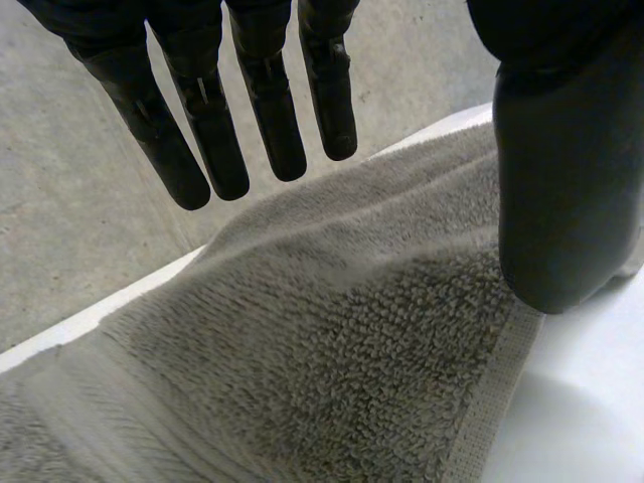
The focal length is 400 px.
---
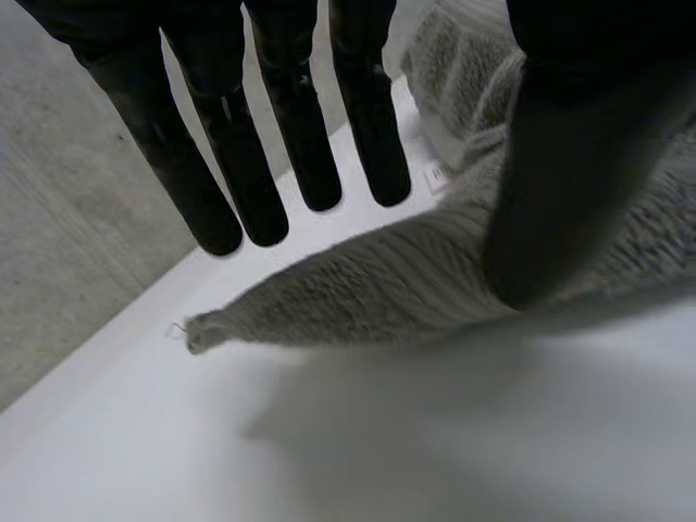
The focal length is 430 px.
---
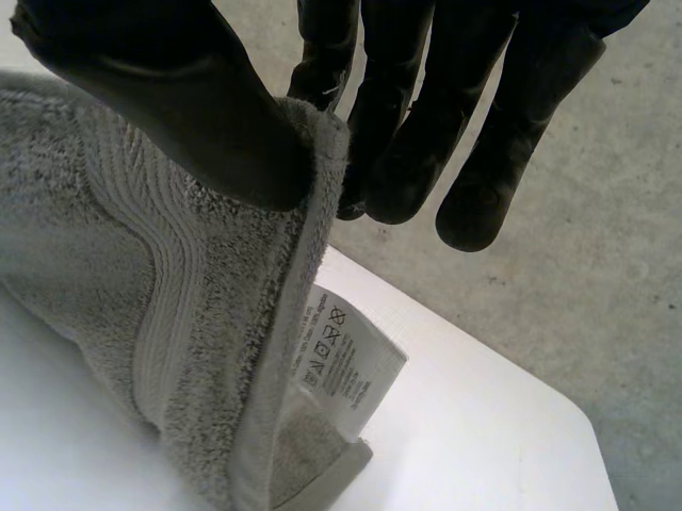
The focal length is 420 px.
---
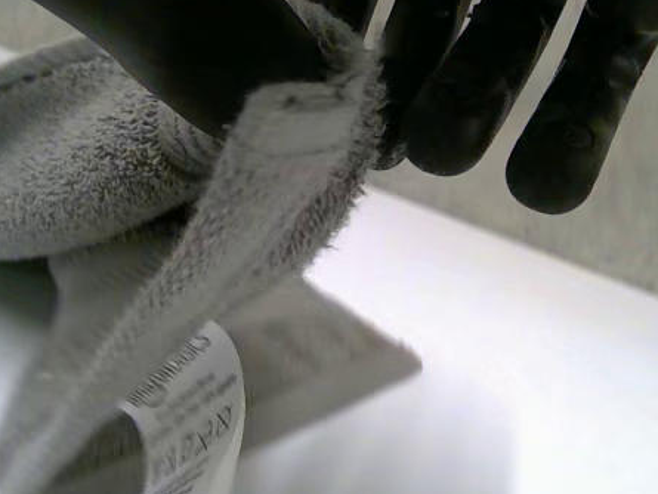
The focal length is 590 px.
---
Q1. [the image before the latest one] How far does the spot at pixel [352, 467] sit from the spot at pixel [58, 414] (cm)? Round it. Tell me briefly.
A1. Straight line: 22 centimetres.

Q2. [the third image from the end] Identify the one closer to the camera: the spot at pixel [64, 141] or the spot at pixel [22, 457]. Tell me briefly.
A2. Going with the spot at pixel [22, 457].

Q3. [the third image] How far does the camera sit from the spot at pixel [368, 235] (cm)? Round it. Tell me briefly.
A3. Looks like 78 centimetres.

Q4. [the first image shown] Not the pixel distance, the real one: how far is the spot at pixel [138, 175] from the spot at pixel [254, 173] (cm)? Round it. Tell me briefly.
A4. ~17 centimetres

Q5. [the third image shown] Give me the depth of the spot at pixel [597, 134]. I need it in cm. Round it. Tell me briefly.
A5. 61 centimetres or so.

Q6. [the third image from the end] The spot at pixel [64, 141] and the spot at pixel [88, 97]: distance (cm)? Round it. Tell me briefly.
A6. Straight line: 6 centimetres.

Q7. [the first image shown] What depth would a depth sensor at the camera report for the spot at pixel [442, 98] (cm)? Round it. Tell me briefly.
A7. About 86 centimetres.

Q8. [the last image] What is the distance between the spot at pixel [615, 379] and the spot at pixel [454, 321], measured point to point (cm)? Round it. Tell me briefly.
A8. About 12 centimetres.

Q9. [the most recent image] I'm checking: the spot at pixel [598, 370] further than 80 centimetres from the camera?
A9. No.

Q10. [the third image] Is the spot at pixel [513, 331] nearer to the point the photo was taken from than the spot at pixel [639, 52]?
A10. No.

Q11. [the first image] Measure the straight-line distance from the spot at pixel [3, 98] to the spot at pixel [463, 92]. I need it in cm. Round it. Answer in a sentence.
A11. I'd say 85 centimetres.

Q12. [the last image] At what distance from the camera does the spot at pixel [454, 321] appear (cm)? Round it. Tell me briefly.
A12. Depth: 42 centimetres.

